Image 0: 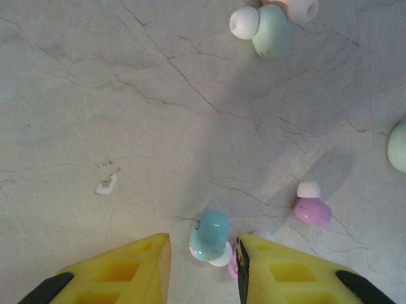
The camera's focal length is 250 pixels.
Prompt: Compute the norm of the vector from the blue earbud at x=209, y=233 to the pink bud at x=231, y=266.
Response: 32 mm

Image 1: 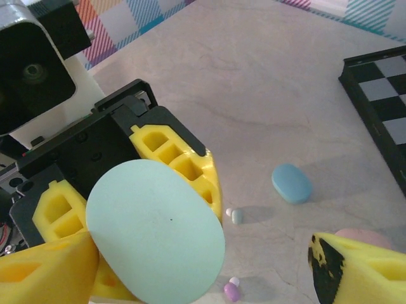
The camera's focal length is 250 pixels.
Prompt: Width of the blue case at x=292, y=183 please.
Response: 60 mm

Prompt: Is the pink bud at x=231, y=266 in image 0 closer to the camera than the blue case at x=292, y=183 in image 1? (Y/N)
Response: Y

